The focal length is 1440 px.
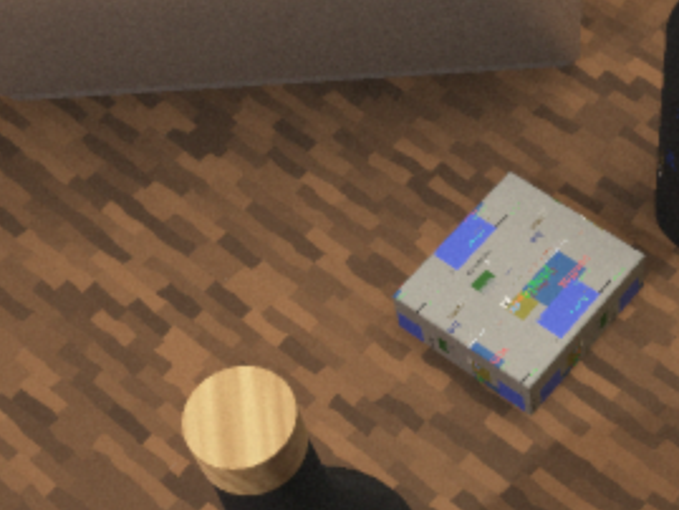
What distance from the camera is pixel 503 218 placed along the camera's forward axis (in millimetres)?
726

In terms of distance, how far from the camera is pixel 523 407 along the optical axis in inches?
27.39

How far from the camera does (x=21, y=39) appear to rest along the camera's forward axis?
771 mm

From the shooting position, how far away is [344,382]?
72.4 centimetres
